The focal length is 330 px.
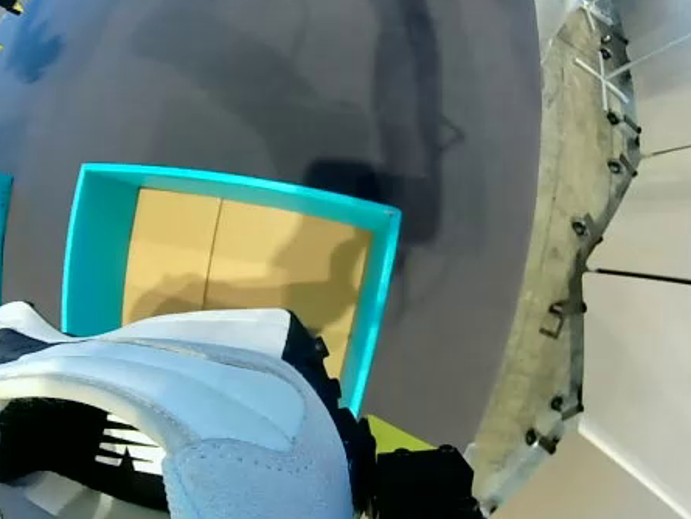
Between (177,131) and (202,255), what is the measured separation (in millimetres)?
201

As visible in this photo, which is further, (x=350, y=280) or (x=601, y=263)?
(x=601, y=263)

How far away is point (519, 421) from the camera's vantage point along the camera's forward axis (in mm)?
1251

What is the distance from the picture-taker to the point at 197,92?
1.408 ft

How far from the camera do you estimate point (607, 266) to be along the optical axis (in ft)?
3.325

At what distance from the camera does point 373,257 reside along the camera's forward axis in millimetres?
391

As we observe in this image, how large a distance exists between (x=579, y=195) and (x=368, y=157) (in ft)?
4.428

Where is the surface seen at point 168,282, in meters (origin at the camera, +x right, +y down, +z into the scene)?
(-0.257, 0.028, 0.428)

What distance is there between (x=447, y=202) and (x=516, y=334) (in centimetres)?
106.4

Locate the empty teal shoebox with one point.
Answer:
(233, 195)

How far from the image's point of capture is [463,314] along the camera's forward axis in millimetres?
446

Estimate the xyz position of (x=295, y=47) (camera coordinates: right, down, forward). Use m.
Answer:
(-0.074, -0.334, 0.433)

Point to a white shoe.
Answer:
(140,409)

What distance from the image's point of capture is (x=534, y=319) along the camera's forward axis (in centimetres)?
124.1

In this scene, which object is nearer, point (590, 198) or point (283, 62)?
point (283, 62)

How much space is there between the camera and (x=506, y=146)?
1.462ft

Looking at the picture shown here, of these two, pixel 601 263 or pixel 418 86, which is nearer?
pixel 418 86

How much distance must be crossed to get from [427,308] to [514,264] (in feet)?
0.503

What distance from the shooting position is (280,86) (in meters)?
0.434
